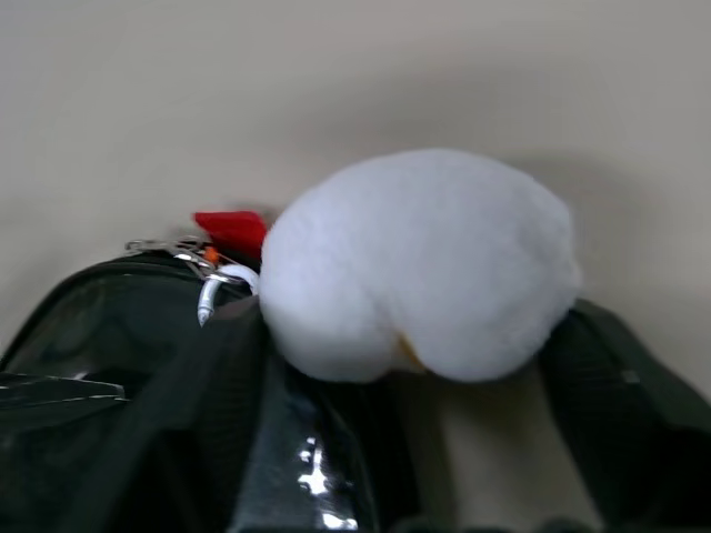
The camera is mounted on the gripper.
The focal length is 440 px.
(1) At what distance from the camera does the surface at <294, 214> appear? Tell me briefly.
Solution: Estimated at 9 centimetres.
(2) How much more distant than the surface at <426, 248> is the surface at <223, 288>? Tell me briefly.
Solution: 4 centimetres behind.
(3) what depth is the surface at <343, 228> at
Tell me briefly.
Solution: Roughly 8 centimetres from the viewpoint.
(4) what depth is the surface at <336, 459> at
Tell me briefly.
Solution: Close to 9 centimetres.
